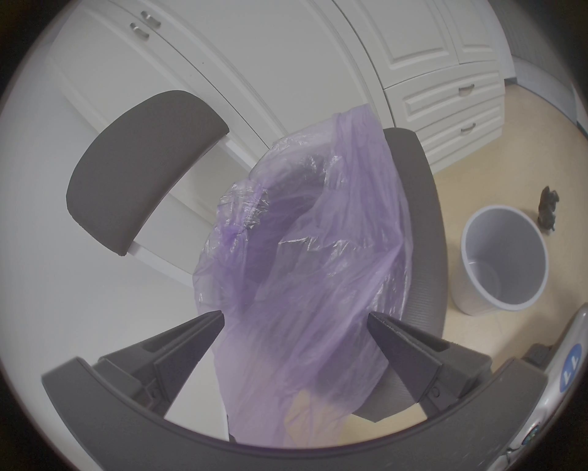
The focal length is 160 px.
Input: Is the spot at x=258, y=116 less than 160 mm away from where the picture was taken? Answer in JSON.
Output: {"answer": false}
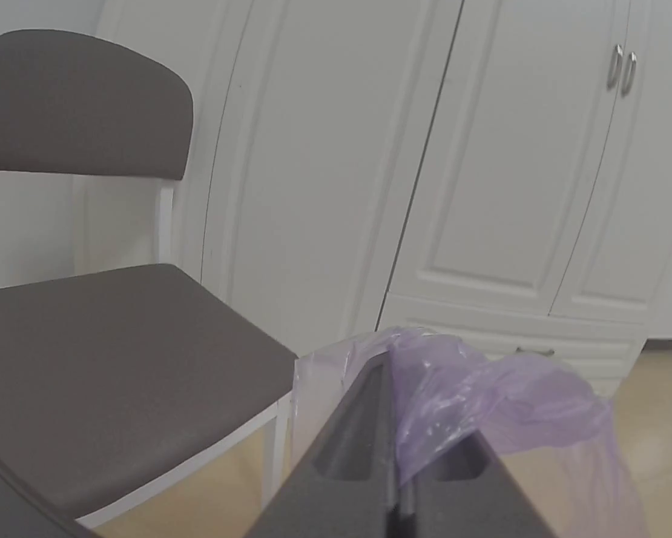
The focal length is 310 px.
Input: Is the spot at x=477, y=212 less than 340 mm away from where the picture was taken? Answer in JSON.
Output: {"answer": false}
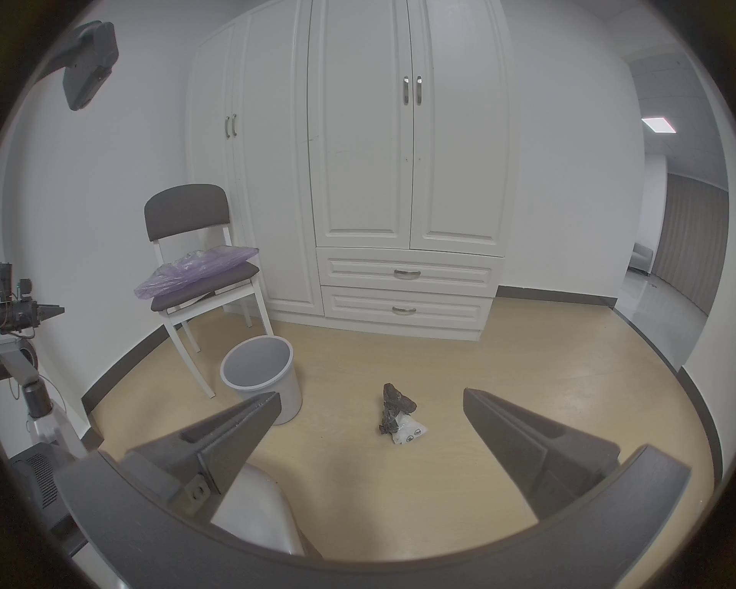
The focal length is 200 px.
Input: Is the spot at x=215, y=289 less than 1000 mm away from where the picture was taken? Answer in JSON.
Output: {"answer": true}
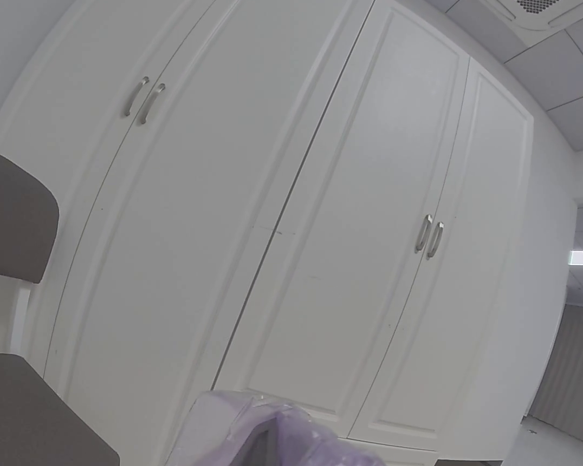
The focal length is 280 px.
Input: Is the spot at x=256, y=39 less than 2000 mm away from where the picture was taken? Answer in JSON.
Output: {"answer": true}
